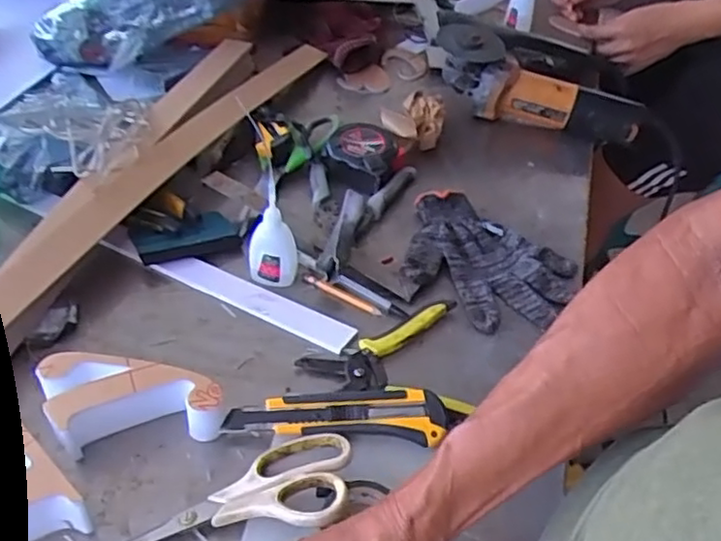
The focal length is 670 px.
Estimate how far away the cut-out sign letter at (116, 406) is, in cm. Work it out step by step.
Opposite edges: (43, 412), (219, 386)
Actual span across the view ≈ 13.5 cm
Span in the image = √((219 − 43)² + (412 − 386)²) = 178 px
Depth = focal length × actual span ÷ span in the image = 670 × 13.5 ÷ 178 = 50.8 cm
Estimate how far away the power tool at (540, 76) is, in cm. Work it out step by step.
Opposite edges: (440, 11), (635, 137)
Actual span across the view ≈ 30.6 cm
Span in the image = √((635 − 440)² + (137 − 11)²) = 232 px
Depth = focal length × actual span ÷ span in the image = 670 × 30.6 ÷ 232 = 88.4 cm
